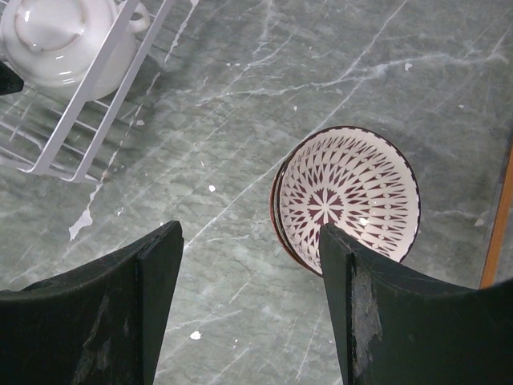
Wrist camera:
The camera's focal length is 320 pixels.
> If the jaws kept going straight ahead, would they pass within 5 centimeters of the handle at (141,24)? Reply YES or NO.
NO.
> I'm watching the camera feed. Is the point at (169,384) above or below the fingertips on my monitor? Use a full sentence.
In the picture, the point at (169,384) is below the fingertips.
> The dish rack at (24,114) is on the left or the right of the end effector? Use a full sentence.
The dish rack at (24,114) is positioned to the gripper's left.
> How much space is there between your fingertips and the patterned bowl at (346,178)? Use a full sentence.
The gap from the gripper tips to the patterned bowl at (346,178) is around 14.4 centimeters.
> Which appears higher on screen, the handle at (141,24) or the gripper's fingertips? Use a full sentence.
The handle at (141,24) is higher in the 2D image.
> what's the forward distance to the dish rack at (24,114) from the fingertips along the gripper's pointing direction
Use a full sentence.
Only counting the approach direction, the dish rack at (24,114) is forward of the fingertip plane by 21.4 centimeters.
